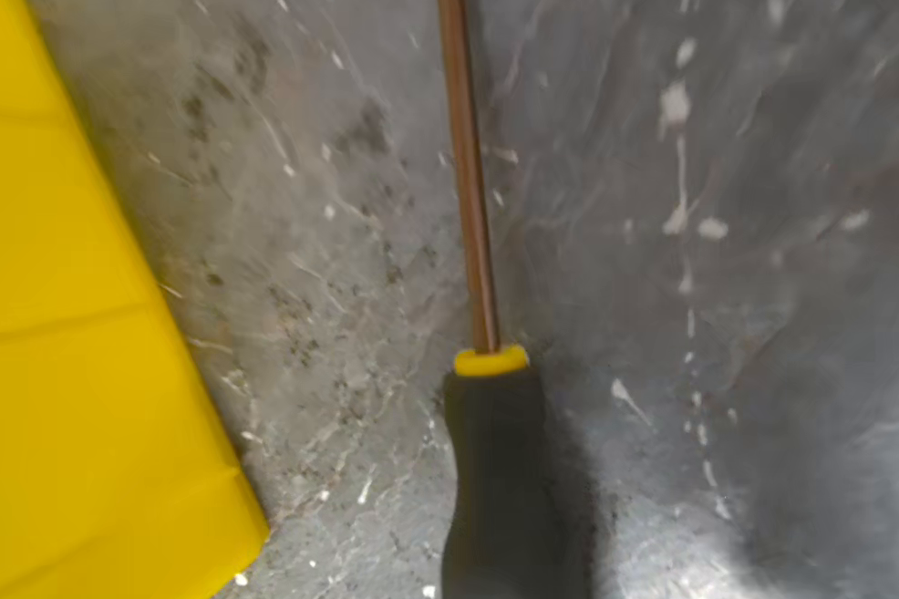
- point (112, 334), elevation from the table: 1.8 centimeters
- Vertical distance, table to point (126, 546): 3.4 centimeters
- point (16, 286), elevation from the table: 3.3 centimeters
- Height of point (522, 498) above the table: 1.7 centimeters
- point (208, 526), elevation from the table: 1.6 centimeters
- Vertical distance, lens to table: 11.0 centimeters
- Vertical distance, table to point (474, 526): 2.2 centimeters
